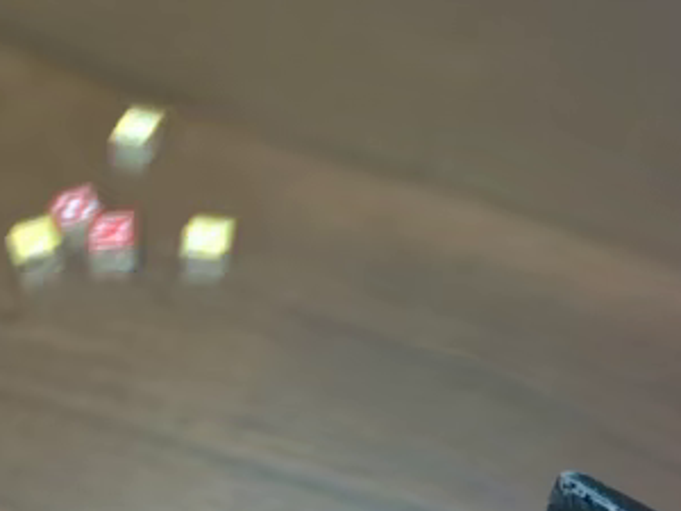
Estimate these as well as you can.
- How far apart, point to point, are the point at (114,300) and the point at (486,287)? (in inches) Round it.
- Around 11 in.
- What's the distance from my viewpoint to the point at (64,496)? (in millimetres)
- Depth: 418 mm.
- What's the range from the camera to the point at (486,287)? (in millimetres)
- That's 565 mm.
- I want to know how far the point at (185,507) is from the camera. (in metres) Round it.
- Its depth is about 0.43 m.
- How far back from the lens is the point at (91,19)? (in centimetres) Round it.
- Looks like 62 cm.
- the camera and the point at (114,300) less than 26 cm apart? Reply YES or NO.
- NO
